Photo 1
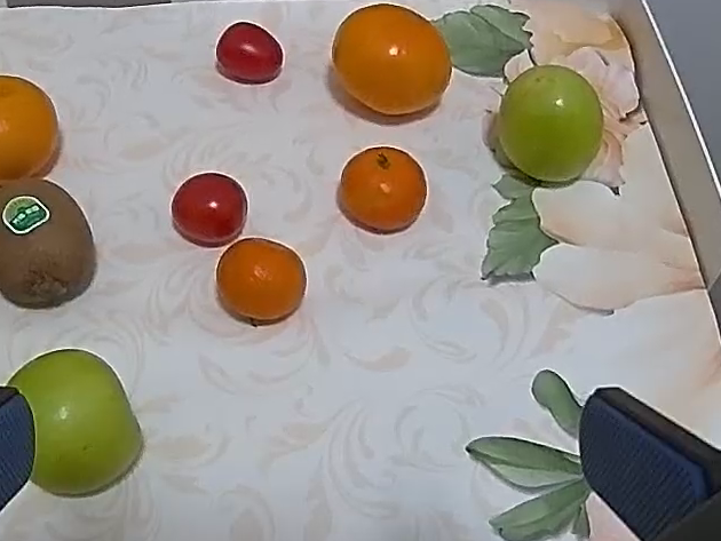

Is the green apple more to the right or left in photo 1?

Left

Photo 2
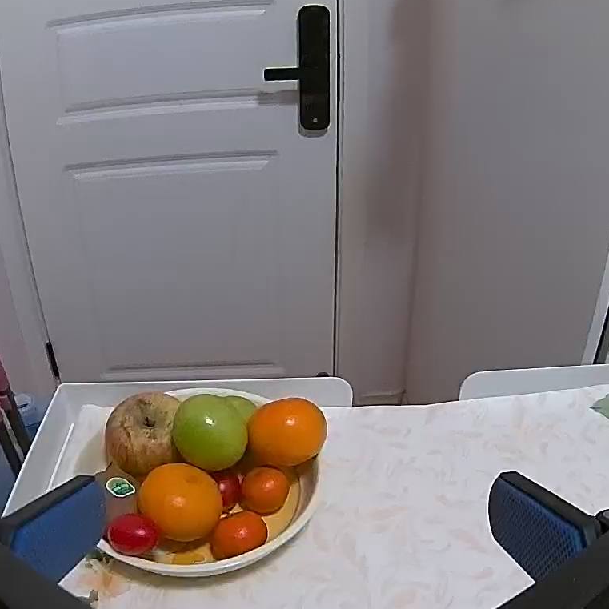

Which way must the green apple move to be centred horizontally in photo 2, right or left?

Right

